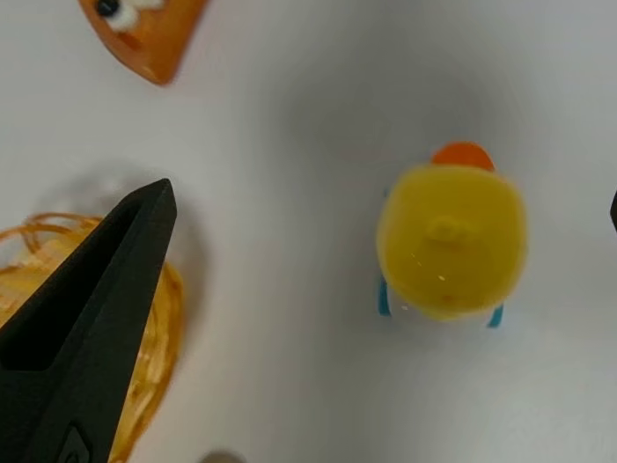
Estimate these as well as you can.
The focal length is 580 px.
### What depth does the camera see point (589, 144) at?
Roughly 29.3 centimeters.

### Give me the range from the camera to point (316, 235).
Around 31.1 centimeters.

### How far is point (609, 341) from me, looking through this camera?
It's roughly 27.6 centimeters from the lens.

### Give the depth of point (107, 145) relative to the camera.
Approximately 32.5 centimeters.

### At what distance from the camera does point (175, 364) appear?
Point (175, 364) sits about 31.1 centimeters away.

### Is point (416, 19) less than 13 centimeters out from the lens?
No.

